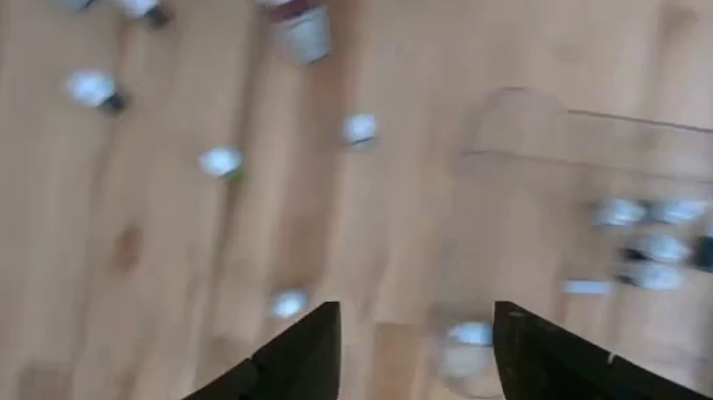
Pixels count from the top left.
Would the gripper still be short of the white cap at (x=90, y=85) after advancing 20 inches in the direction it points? No.
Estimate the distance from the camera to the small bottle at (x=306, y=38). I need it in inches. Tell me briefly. Around 11.6 inches.
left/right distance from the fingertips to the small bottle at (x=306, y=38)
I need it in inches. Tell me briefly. For the small bottle at (x=306, y=38): 2.3 inches to the left.
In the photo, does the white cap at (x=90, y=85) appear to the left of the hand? Yes.
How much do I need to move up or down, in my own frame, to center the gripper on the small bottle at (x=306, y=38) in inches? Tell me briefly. Roughly 3.3 inches up.
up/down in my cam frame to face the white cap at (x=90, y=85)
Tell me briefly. Up, as the camera sees it.
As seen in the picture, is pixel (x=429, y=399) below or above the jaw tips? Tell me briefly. In the picture, pixel (x=429, y=399) is below the jaw tips.
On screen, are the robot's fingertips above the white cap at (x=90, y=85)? No.
